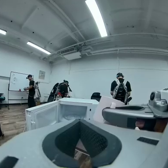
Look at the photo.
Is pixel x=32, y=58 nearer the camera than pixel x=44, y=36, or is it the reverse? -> Pixel x=44, y=36.
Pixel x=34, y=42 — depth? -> 235 cm.
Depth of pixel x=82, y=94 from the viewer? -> 333 cm.
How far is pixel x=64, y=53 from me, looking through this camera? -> 309 cm.
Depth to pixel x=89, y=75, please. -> 328 cm.
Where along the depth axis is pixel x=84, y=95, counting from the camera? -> 326 cm.
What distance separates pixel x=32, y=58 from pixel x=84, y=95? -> 386 cm.
